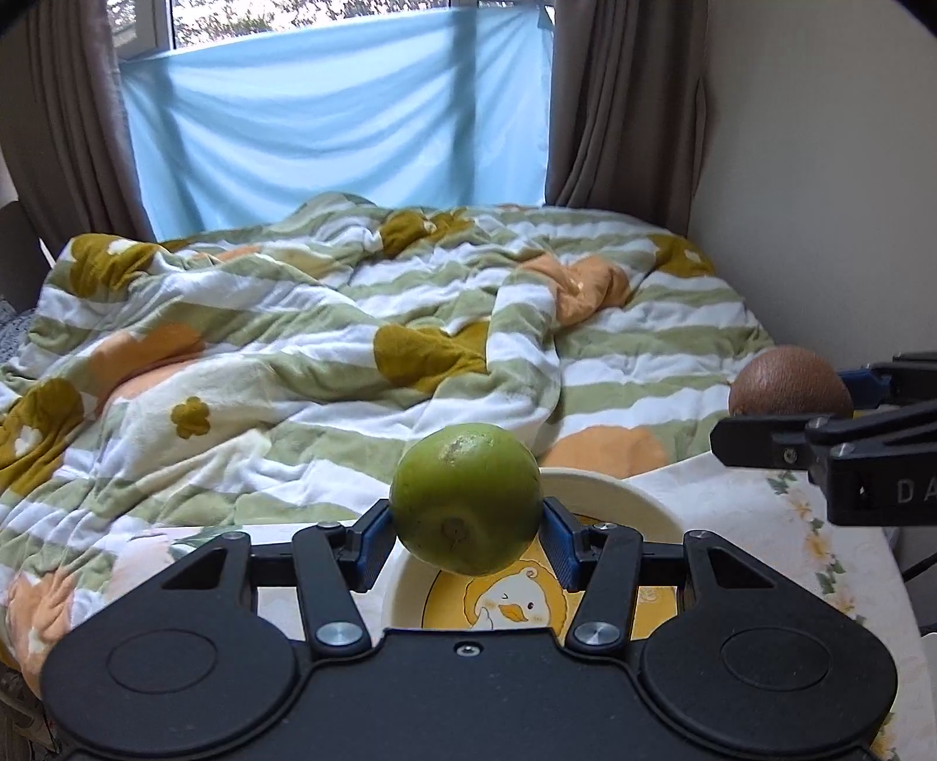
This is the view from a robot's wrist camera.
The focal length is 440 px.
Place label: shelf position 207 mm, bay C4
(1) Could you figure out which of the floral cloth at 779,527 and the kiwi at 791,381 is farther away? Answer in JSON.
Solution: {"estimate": "floral cloth"}
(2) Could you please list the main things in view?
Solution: In view are a green fruit, a brown fuzzy round item, a plate with a cartoon duck, black grippers, a patterned blanket, curtains and a window.
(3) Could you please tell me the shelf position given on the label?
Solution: The shelf position on the label is 207 mm.
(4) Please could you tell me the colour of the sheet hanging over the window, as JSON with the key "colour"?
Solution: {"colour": "light blue"}
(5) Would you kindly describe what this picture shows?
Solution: A black gripper holds a round fruit above a plate with a cartoon character, while another gripper holds a brown item at the right, with a striped blanket and a curtained window behind.
